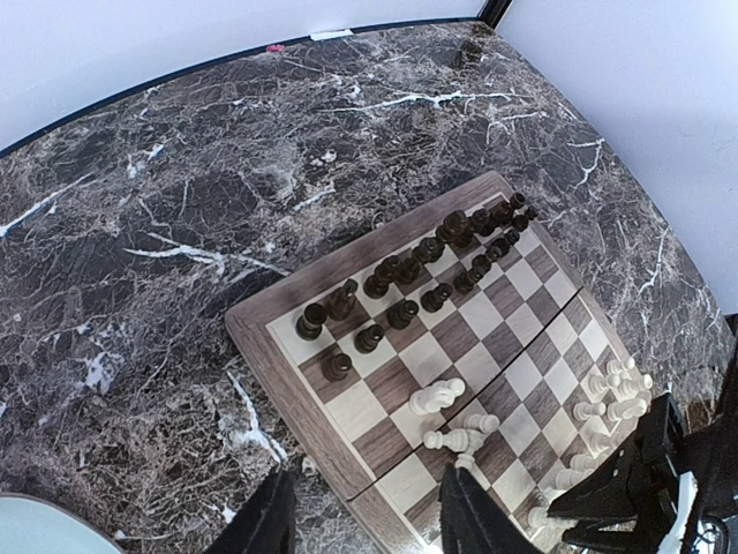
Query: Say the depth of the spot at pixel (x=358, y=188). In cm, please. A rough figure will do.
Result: Estimated at 34 centimeters.
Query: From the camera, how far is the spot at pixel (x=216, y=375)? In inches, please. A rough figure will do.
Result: It's roughly 10 inches from the lens.
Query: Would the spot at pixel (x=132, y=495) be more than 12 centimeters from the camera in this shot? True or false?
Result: true
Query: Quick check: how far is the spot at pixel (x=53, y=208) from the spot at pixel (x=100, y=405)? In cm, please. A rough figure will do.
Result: approx 17 centimeters
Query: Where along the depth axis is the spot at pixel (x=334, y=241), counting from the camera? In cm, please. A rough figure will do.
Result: Roughly 32 centimeters from the viewpoint.
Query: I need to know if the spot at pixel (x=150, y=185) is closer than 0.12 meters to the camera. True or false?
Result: false
